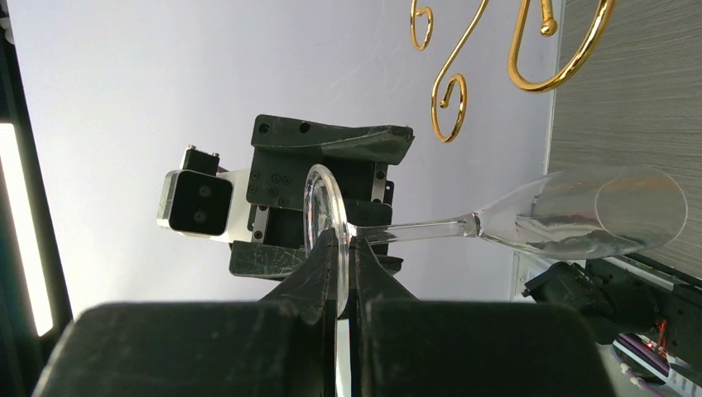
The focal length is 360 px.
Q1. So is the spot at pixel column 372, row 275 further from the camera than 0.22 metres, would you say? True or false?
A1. false

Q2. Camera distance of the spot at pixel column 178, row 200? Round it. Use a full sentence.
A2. From the viewpoint of this photo, the spot at pixel column 178, row 200 is 0.24 metres away.

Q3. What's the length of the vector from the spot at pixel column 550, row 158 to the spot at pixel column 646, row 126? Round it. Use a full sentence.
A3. The vector from the spot at pixel column 550, row 158 to the spot at pixel column 646, row 126 has a length of 0.20 metres.

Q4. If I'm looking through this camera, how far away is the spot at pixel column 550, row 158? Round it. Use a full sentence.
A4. The spot at pixel column 550, row 158 lies at roughly 0.65 metres from the camera.

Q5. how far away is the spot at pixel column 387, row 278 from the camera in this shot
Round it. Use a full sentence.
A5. The spot at pixel column 387, row 278 sits 0.09 metres from the camera.

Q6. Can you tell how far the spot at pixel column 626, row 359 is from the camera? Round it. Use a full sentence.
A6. The camera sees the spot at pixel column 626, row 359 at a depth of 0.50 metres.

